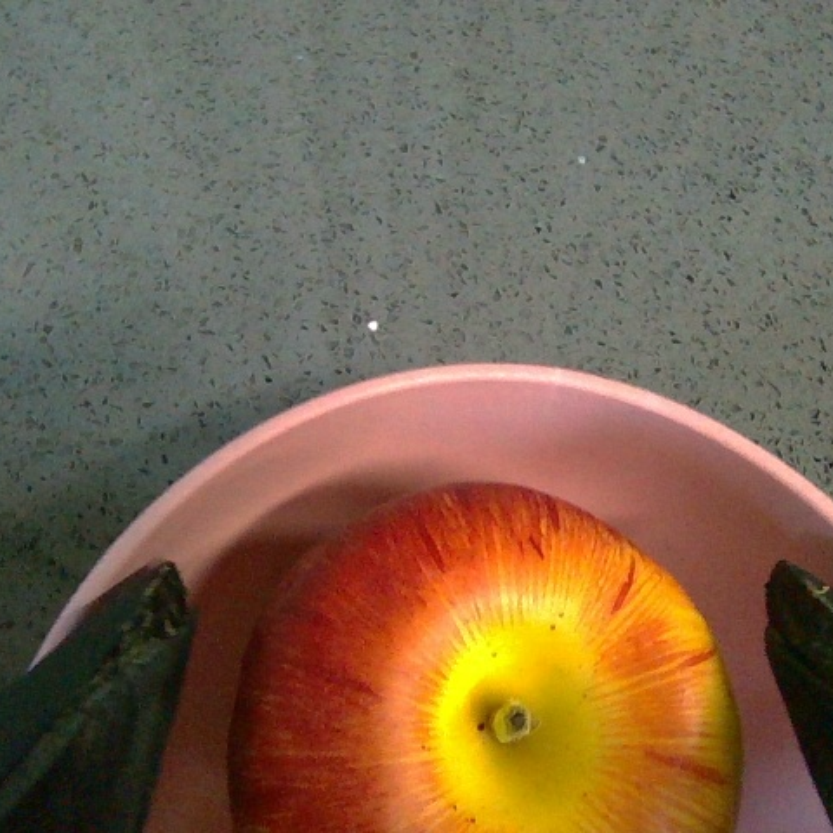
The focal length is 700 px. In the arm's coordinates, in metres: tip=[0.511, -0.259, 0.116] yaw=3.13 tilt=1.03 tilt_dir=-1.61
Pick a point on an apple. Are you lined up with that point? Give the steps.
Apple: pixel (486, 670)
Going straight down, the gripper lands at: (462, 571)
Gap right in the picture ≈ 0.001 m
Gap up in the picture ≈ -0.016 m
Picture right, in the arm's axes = (cos(yaw), sin(yaw)) = (cos(3.13), sin(3.13)) = (-1.000, 0.012)
Picture up, in the arm's axes = (-sin(yaw), cos(yaw)) = (-0.012, -1.000)
Move = gap right · picture right + gap up · picture up = 0.001 · (-1.000, 0.012) + (-0.016) · (-0.012, -1.000) = (-0.001, 0.016) m
New position = tip + move = (0.511, -0.259) + (-0.001, 0.016) = (0.510, -0.243) m
Distance to move = √((-0.001)² + 0.016²) = 0.016 m
Lined up (within 0.02 m)? 0.016 < 0.02, so yes
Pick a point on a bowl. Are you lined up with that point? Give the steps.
Bowl: pixel (542, 426)
Going straight down, the gripper lands at: (462, 571)
Gap right in the picture ≈ 0.015 m
Gap up in the picture ≈ 0.026 m
Picture right, in the arm's axes = (cos(yaw), sin(yaw)) = (cos(3.13), sin(3.13)) = (-1.000, 0.012)
Picture up, in the arm's axes = (-sin(yaw), cos(yaw)) = (-0.012, -1.000)
Move = gap right · picture right + gap up · picture up = 0.015 · (-1.000, 0.012) + 0.026 · (-0.012, -1.000) = (-0.015, -0.026) m
New position = tip + move = (0.511, -0.259) + (-0.015, -0.026) = (0.496, -0.285) m
Distance to move = √((-0.015)² + (-0.026)²) = 0.030 m
Lined up (within 0.02 m)? 0.030 ≥ 0.02, so no
